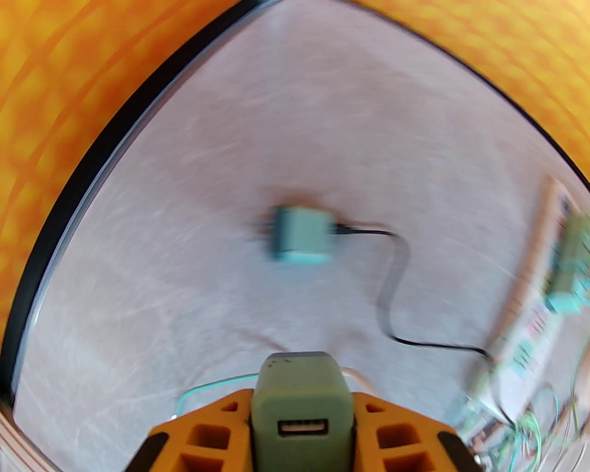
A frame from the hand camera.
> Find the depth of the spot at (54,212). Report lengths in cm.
About 24.3 cm from the camera.
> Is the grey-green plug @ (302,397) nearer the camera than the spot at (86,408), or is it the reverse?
That's the grey-green plug @ (302,397).
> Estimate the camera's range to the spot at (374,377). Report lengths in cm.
24.4 cm.
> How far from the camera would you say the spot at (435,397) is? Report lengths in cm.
That's 24.5 cm.
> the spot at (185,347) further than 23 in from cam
no
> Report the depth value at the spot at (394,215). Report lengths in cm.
I'd estimate 27.2 cm.
